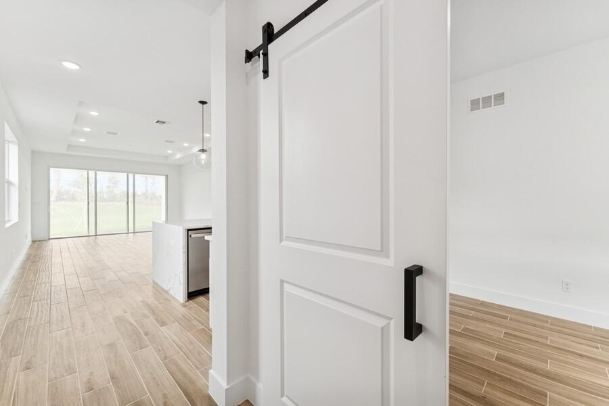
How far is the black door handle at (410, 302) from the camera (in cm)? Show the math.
Opposite edges: (413, 264), (413, 340)
Physical span: about 23.7 cm
Apparent span = 340 - 264 = 76 px
Focal length: about 240 px
Distance = focal length * physical span / apparent span = 240 * 23.7 / 76 = 74.8 cm
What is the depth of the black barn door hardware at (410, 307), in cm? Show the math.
Opposite edges: (413, 264), (413, 340)
Physical span: about 23.7 cm
Apparent span = 340 - 264 = 76 px
Distance = focal length * physical span / apparent span = 240 * 23.7 / 76 = 74.8 cm
